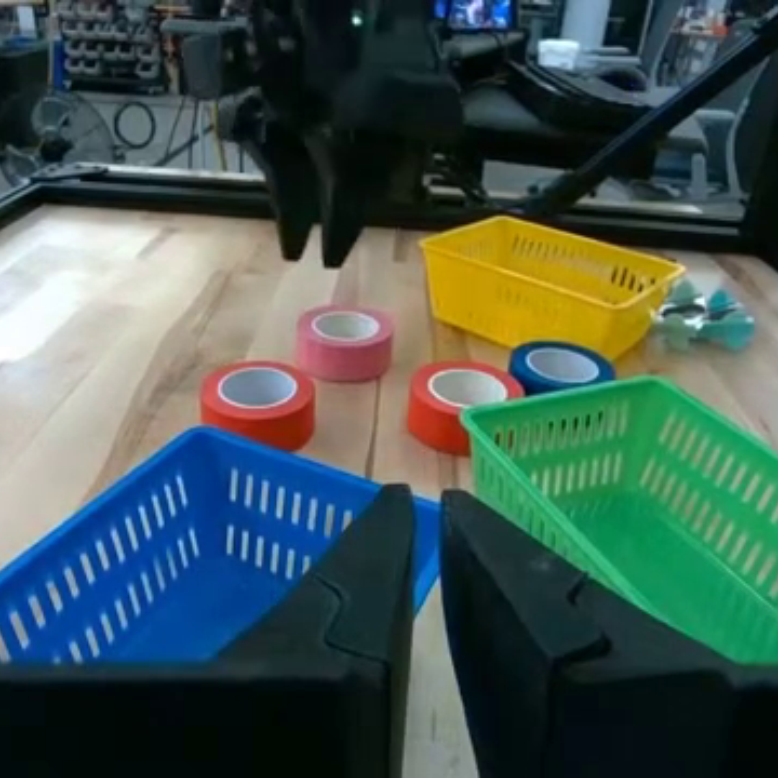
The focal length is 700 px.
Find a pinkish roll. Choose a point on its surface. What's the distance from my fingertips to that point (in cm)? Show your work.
Where the fingertips would meet: pixel (427, 519), depth ≈ 11.0 cm
Pinkish roll: pixel (344, 340), depth ≈ 44.1 cm
Ahead = object depth − fingertip depth = 44.1 − 11.0 = 33.1 cm
Right of the fingertips ≈ -2.1 cm
Down from the fingertips ≈ -5.5 cm
Total distance = √(ahead² + right² + down²) = √(33.1² + (-2.1)² + (-5.5)²) = 33.6 cm
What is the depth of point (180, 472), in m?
0.27
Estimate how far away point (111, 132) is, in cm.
334.8
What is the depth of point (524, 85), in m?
0.98
